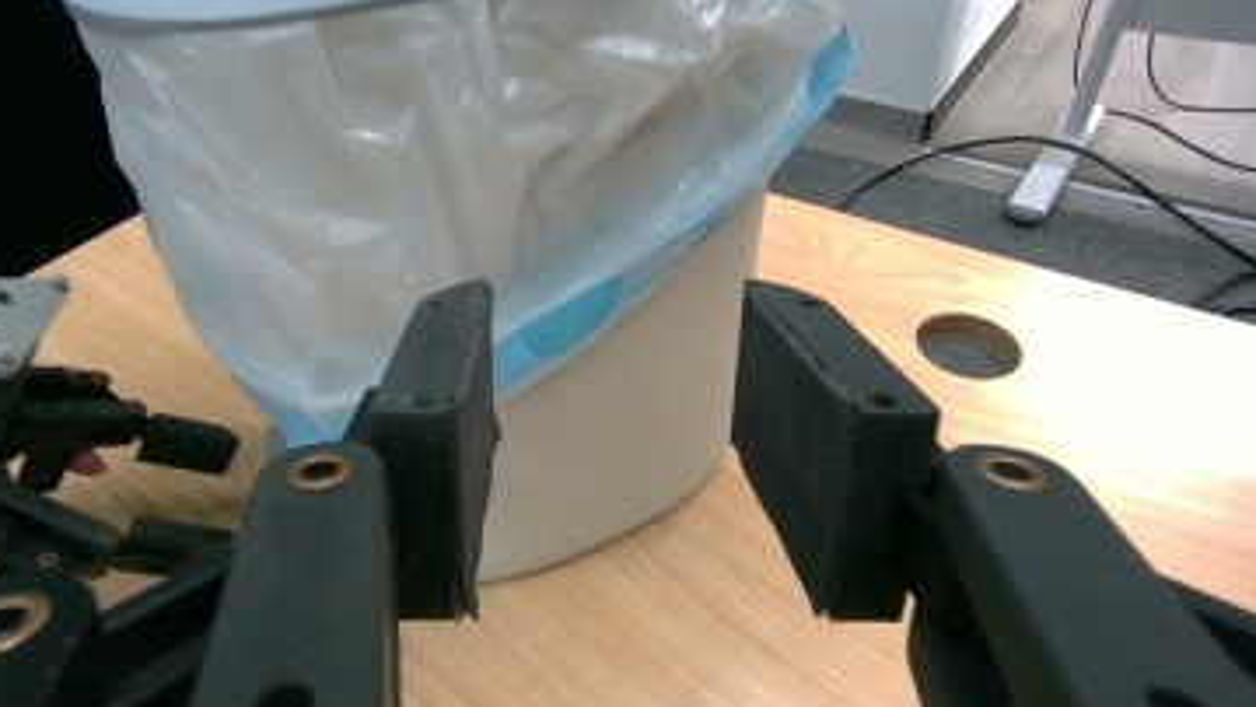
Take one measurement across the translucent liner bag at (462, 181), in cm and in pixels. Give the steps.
Actual size ~ 19.0 cm
Edges: (156, 239), (816, 116)
Size in the image = sqrt((816 - 156)**2 + (239 - 116)**2) = 671 px
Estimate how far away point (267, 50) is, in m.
0.159
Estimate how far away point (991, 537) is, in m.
0.061
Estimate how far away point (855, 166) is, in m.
1.672
